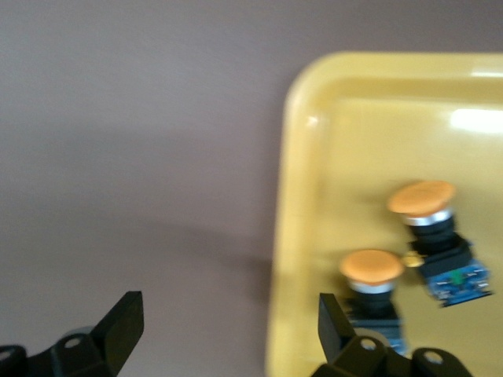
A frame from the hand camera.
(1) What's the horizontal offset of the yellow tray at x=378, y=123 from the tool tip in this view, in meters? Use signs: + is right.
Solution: 0.101
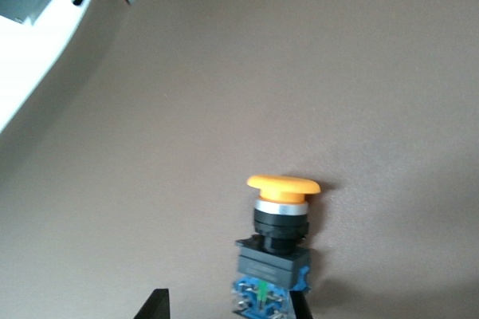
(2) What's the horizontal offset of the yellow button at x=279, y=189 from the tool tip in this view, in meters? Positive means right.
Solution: 0.027
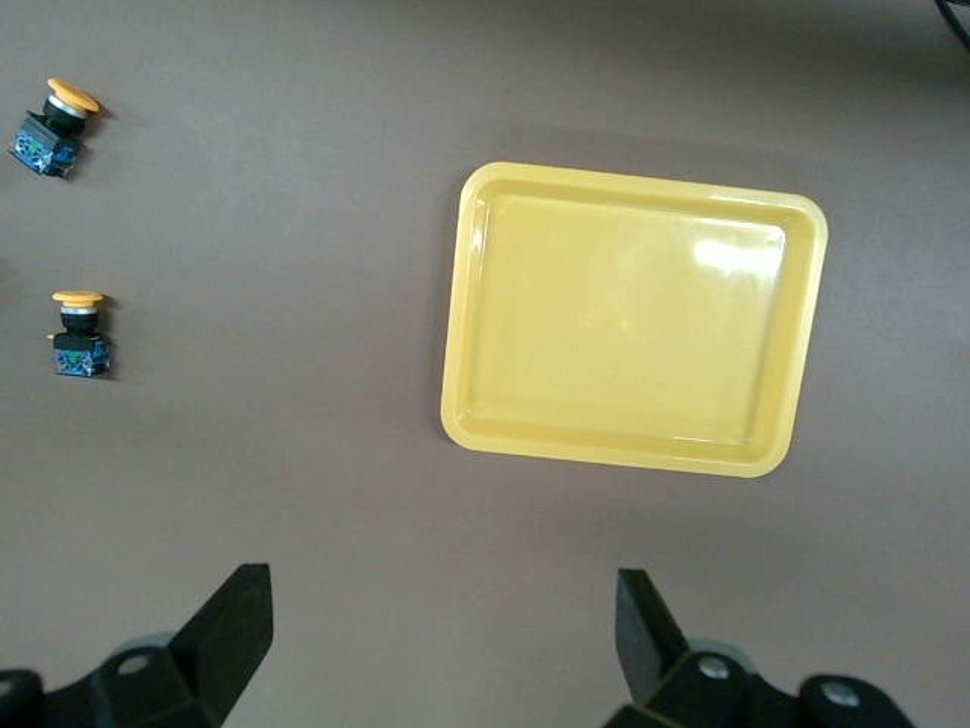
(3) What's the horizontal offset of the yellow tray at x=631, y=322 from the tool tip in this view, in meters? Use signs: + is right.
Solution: 0.152
